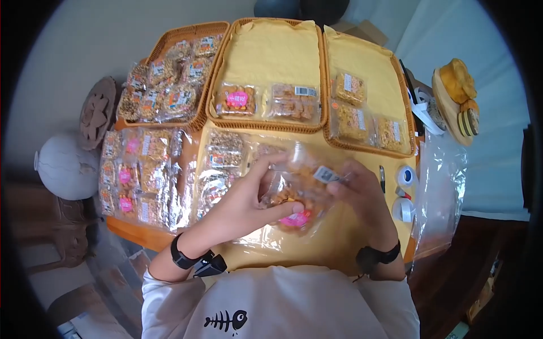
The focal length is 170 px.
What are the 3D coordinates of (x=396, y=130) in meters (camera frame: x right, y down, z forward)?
(0.277, -0.083, 0.302)

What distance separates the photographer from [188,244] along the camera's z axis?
0.222m

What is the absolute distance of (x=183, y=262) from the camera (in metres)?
0.226

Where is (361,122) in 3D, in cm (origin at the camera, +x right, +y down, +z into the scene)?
(18.1, -9.0, 30.3)

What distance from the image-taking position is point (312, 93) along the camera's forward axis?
1.030ft

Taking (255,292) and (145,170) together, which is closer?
(255,292)

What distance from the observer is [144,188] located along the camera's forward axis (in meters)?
0.307

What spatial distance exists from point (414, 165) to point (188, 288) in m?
0.611

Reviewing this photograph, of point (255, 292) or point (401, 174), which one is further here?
point (401, 174)

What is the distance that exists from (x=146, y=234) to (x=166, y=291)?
22.1cm

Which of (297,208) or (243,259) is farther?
(243,259)

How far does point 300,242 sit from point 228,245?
0.495 feet

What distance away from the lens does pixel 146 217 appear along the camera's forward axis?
0.292 meters

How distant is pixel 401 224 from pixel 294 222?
33.5cm

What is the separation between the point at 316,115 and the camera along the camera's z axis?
1.078 ft

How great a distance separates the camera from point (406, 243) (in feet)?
1.102

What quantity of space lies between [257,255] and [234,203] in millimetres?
179

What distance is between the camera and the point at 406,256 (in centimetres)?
33.1

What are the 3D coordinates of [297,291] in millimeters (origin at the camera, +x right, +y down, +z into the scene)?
(45, 197, 224)

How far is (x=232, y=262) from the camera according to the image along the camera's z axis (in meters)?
0.330

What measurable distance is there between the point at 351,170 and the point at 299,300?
0.219 metres
